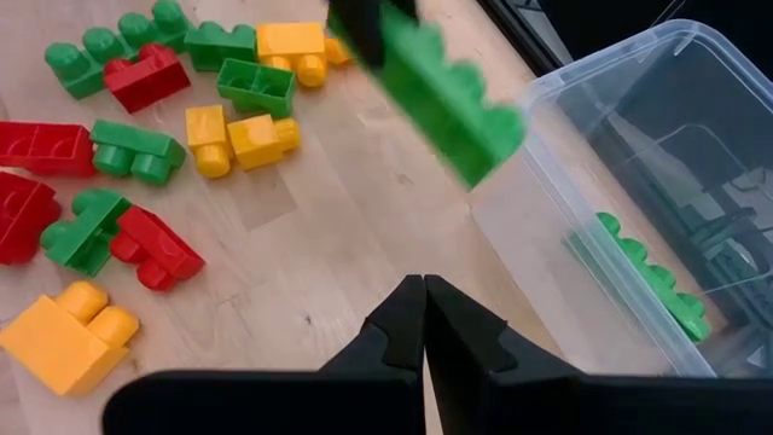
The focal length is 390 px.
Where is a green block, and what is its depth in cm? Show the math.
Location: (138, 151)
Edges: (132, 174), (141, 129)
Span in pixels = sqrt((141 - 132)**2 + (174 - 129)**2) = 46 px
True span ~ 3.8 cm
Distance from the camera = focal length * true span / span in pixels = 390 * 3.8 / 46 = 32.2 cm
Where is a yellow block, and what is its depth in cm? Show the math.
Location: (65, 337)
Edges: (34, 303), (111, 369)
Span in pixels = sqrt((111 - 34)**2 + (369 - 303)**2) = 101 px
True span ~ 6.9 cm
Distance from the camera = focal length * true span / span in pixels = 390 * 6.9 / 101 = 26.6 cm
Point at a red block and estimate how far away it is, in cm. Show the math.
Location: (143, 82)
Edges: (111, 91), (178, 60)
Span in pixels = sqrt((178 - 111)**2 + (91 - 60)**2) = 74 px
True span ~ 6.2 cm
Distance from the camera = focal length * true span / span in pixels = 390 * 6.2 / 74 = 32.7 cm
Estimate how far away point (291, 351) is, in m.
0.306
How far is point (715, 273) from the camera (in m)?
0.340
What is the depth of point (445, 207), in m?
0.365
